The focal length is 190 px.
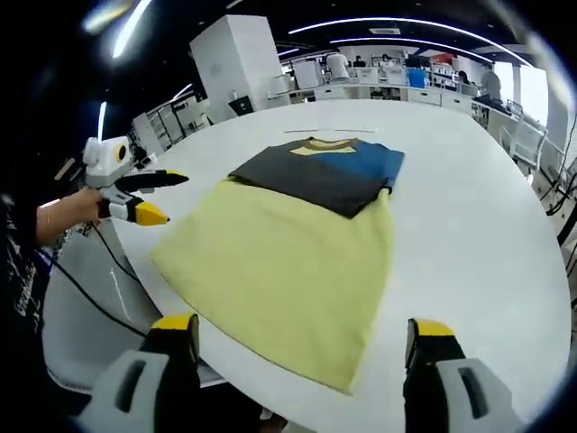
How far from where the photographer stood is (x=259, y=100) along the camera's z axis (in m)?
2.411

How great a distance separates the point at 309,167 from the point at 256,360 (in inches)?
12.37

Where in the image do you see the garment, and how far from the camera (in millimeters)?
(315,171), 323 millimeters

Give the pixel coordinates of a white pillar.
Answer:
[240,59]

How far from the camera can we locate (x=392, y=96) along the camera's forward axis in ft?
11.265

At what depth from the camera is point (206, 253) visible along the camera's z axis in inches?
9.76

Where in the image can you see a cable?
(92, 300)

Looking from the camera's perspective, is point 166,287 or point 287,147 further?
point 287,147

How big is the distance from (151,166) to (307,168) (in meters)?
1.430

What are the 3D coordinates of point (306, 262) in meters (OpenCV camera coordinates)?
(0.008, 0.035, 0.202)

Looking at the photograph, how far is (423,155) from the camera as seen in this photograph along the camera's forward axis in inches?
12.04

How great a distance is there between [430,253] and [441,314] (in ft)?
0.225

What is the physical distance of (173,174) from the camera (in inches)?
10.64

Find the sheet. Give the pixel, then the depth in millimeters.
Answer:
[279, 262], 208 millimeters

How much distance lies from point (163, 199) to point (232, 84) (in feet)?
9.528

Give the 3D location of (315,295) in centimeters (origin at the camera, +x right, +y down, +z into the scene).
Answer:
(1.6, 6.3, 17.1)

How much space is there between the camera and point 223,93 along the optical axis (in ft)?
7.815

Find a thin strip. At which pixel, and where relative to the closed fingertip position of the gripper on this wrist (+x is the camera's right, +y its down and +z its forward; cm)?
(305, 132), offset (0.9, -35.2, 39.7)

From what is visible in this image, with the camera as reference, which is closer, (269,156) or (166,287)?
(166,287)

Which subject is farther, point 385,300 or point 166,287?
point 166,287

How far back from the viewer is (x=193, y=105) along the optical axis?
14.649 feet

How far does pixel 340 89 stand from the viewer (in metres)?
1.829
